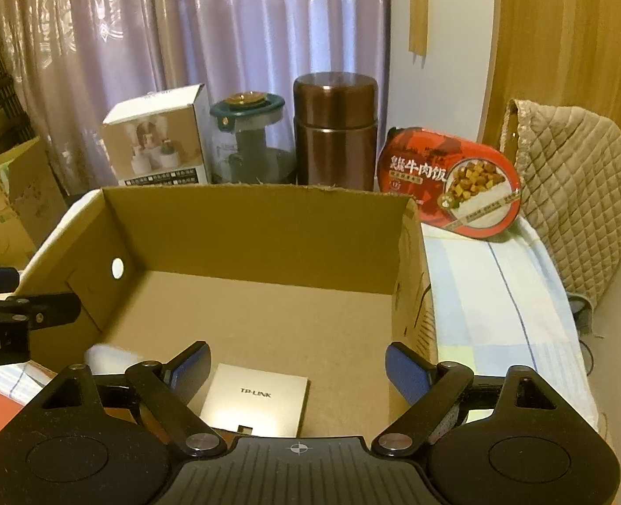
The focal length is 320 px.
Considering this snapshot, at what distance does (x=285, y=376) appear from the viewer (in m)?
0.282

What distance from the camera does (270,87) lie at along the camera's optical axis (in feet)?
3.830

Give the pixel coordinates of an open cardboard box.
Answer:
(256, 214)

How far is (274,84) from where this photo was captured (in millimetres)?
1157

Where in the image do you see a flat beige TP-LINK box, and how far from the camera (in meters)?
(258, 399), 0.263 meters

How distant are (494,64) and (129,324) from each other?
2.024ft

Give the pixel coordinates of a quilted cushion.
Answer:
(581, 184)

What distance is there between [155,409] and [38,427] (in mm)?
30

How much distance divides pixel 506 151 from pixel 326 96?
1.040ft

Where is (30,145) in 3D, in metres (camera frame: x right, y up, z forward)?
(-0.921, 0.373, 0.751)

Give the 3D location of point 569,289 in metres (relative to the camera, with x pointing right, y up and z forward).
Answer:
(0.566, -0.072, 0.547)

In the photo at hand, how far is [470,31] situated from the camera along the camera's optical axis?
42.6 cm

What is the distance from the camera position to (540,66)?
366 mm

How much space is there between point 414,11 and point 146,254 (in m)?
0.820

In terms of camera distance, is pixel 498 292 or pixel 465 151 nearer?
pixel 498 292

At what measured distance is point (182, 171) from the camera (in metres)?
0.410

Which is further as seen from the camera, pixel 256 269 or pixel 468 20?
pixel 468 20

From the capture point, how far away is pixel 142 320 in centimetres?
33.4

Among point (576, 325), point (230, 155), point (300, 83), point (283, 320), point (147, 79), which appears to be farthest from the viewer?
point (147, 79)

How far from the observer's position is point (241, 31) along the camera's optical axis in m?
1.041

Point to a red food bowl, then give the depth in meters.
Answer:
(449, 181), 0.407 meters
